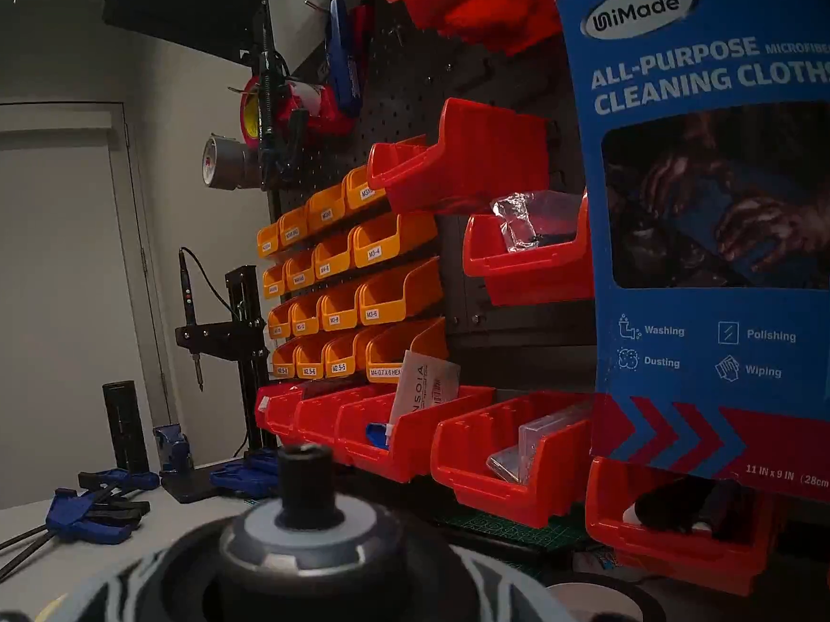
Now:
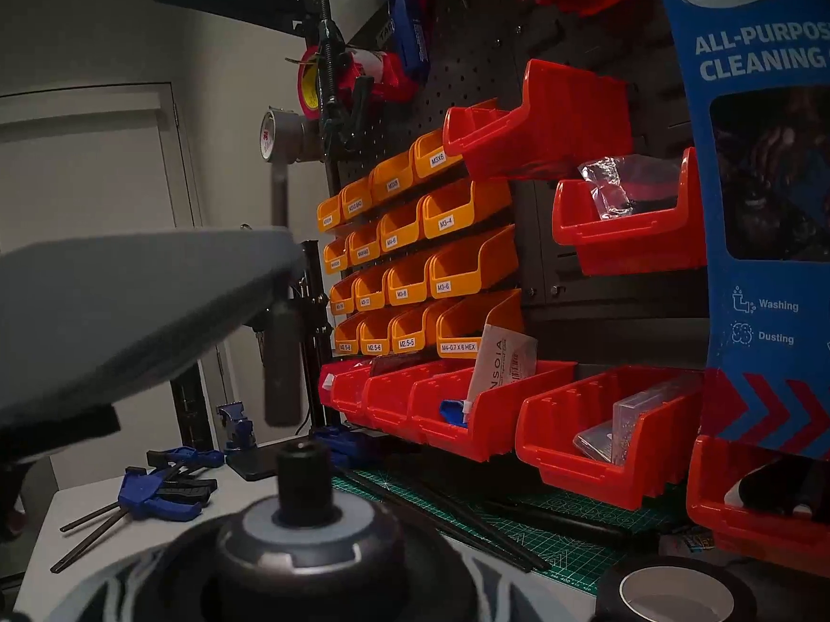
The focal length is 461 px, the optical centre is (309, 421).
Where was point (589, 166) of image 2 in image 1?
[500, 202]
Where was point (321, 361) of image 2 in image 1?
[258, 384]
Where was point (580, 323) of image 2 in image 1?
[500, 350]
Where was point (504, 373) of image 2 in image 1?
[425, 397]
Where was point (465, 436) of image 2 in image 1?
[386, 458]
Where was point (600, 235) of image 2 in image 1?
[506, 267]
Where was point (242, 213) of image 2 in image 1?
[189, 235]
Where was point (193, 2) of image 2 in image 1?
[142, 26]
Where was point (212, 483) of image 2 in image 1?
[145, 506]
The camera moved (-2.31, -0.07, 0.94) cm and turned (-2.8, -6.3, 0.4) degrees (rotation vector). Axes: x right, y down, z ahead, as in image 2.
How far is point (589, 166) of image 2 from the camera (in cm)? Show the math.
Match in image 1: (500, 202)
Lens distortion: too large to triangulate
Estimated depth ≈ 31.4 cm
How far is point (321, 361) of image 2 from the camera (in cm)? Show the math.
Match in image 1: (258, 384)
Lens distortion: small
Corrected for the turn = (258, 384) rotated by (2.8, 6.3, -0.4) degrees = (308, 362)
Shift in x = 308 - 321 = -13 px
Pixels from centre = 308 - 309 = -1 px
Depth = (focal length × move right - pixels from centre × move ahead) / shift = (461 × (-2.31) - (-1) × 0.94) / (-13) = (-1064.91 - (-0.94)) / (-13) = -1063.97 / (-13) = 81.8 cm
